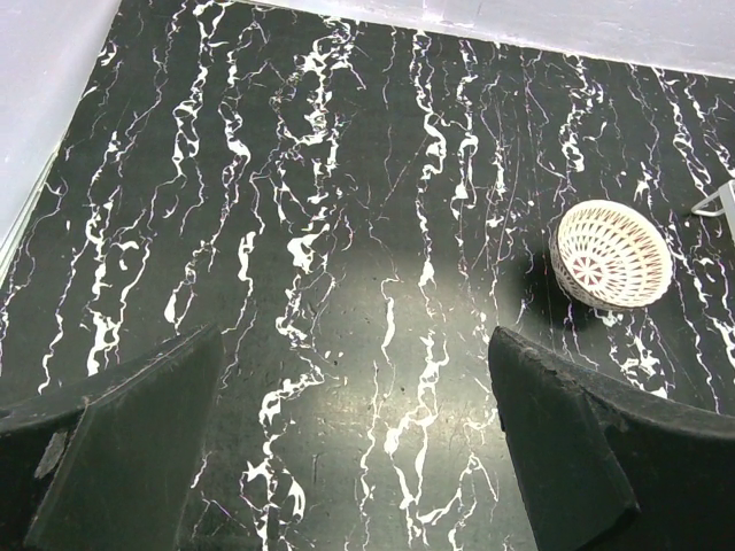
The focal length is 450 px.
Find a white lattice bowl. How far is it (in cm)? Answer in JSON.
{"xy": [611, 258], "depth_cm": 45.5}
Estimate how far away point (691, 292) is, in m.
0.473
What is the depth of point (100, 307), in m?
0.392
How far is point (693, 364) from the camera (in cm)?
44.0
